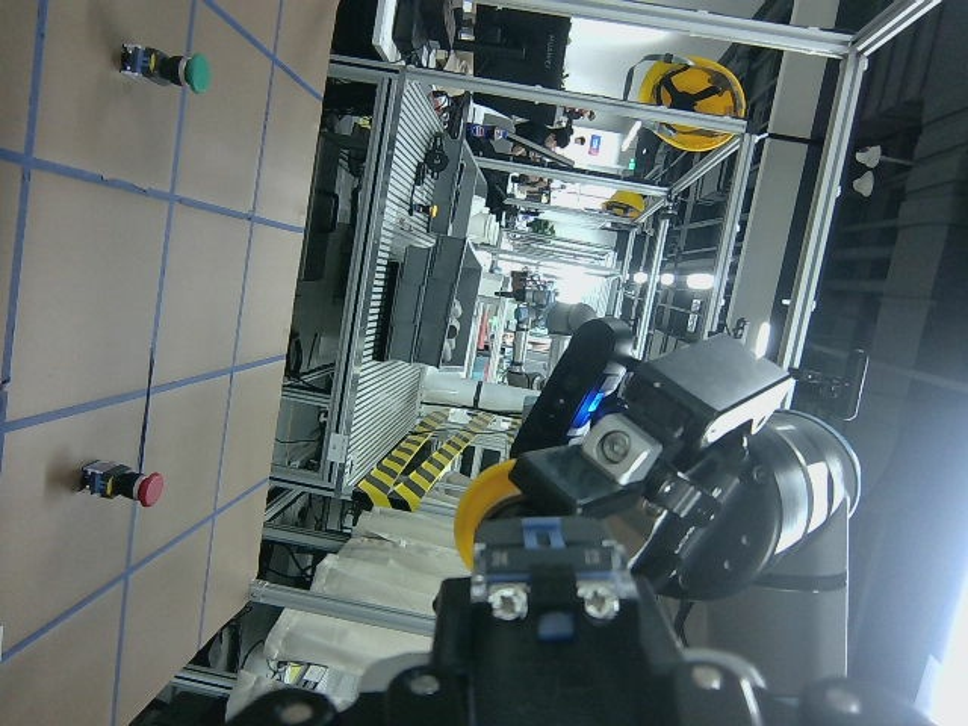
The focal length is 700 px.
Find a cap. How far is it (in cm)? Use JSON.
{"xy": [197, 68], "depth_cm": 71.1}
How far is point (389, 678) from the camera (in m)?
0.119
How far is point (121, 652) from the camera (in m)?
0.924
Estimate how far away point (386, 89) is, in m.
1.895
